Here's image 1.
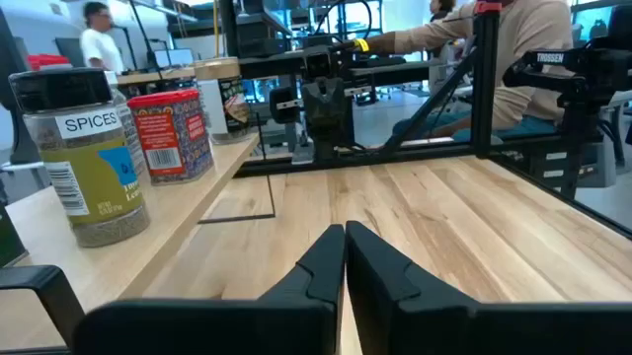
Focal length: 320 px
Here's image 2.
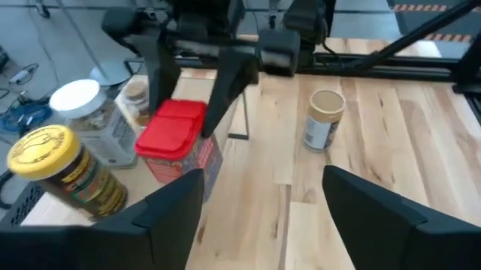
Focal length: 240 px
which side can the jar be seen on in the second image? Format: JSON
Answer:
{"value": "left"}
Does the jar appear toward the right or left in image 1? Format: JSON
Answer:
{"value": "left"}
